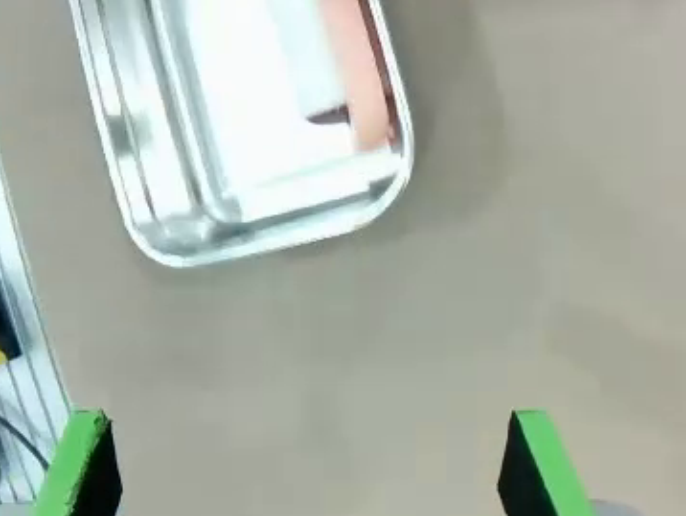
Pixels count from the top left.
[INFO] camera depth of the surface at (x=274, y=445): 34 centimeters
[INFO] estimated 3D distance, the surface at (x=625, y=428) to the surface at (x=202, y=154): 23 centimeters
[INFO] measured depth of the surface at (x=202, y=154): 32 centimeters
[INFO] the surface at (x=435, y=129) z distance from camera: 29 centimeters
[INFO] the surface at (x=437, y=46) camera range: 28 centimeters
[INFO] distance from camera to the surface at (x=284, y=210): 31 centimeters
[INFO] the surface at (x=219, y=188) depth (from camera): 32 centimeters
